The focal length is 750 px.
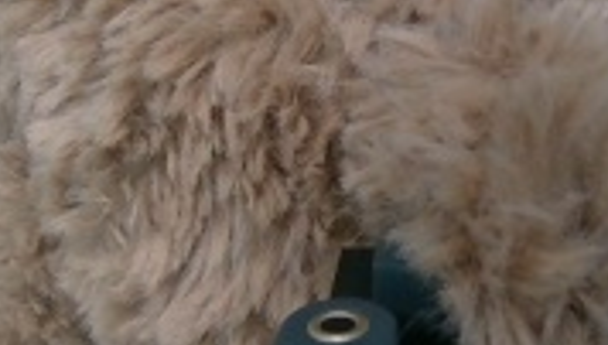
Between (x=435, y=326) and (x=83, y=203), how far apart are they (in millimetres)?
54

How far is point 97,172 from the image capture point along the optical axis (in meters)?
0.11

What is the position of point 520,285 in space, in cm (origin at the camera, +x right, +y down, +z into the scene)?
(2.3, 1.2, 7.5)

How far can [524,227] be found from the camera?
77 millimetres

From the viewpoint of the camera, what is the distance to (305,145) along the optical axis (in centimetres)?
9.5

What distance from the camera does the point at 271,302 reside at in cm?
9.6

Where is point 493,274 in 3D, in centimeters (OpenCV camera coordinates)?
(2.0, 1.1, 7.6)

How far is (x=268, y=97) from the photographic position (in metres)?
0.10

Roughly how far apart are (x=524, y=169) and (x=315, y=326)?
2.8 cm

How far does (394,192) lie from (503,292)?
1.7 centimetres

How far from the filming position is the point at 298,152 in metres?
0.10

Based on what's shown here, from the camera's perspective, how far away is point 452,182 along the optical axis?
80 mm

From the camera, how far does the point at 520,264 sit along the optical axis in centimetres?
7.6

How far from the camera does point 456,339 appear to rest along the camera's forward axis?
0.256 feet

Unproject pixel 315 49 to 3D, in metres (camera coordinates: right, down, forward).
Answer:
(0.002, -0.016, 0.097)
